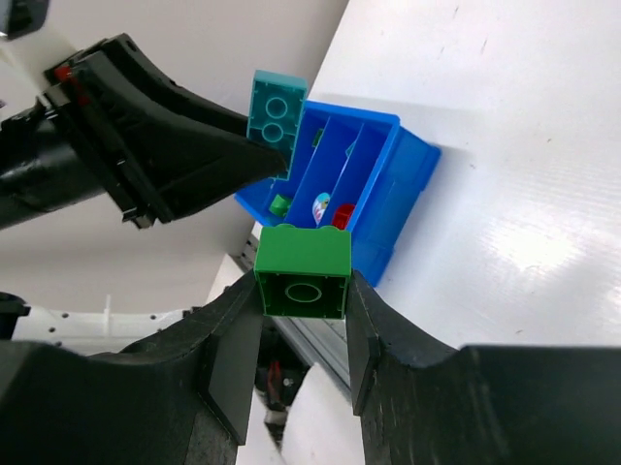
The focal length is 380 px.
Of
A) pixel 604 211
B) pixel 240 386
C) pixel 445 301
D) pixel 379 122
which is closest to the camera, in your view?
pixel 240 386

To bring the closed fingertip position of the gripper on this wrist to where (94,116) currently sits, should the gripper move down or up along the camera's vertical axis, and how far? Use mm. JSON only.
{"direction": "up", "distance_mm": 78}

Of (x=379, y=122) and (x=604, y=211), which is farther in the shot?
(x=379, y=122)

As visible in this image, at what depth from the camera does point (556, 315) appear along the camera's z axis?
12.16 inches

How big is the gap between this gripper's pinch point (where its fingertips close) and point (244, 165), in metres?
0.114

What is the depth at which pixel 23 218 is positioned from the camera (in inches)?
9.46

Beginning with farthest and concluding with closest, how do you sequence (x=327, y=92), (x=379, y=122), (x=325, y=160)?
(x=327, y=92), (x=325, y=160), (x=379, y=122)

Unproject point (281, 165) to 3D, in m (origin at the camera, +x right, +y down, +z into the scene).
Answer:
(-0.024, -0.041, 0.243)

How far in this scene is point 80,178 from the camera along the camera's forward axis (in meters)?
0.224

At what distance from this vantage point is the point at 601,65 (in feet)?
1.096

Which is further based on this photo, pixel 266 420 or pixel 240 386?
pixel 266 420

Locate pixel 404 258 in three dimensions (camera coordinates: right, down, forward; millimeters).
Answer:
(101, 34, 453)

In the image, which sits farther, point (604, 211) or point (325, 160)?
point (325, 160)

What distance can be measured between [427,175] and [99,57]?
0.353 metres

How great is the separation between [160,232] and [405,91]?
1.740ft

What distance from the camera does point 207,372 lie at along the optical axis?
73 mm

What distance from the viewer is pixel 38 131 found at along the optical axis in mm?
214

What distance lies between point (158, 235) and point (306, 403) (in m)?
0.449

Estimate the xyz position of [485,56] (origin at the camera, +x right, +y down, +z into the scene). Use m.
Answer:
(0.193, -0.201, 0.436)

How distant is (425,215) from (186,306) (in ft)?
1.957

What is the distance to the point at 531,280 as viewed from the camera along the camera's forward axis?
0.332 meters

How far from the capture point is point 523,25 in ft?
1.338

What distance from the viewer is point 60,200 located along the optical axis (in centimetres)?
23.4

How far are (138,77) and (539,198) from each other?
1.112 ft

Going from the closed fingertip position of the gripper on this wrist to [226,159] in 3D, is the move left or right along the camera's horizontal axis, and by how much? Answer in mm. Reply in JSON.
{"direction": "left", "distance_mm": 50}

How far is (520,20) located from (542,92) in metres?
0.103

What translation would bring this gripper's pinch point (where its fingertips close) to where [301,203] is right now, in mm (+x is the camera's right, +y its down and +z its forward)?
(-21, -58, 424)
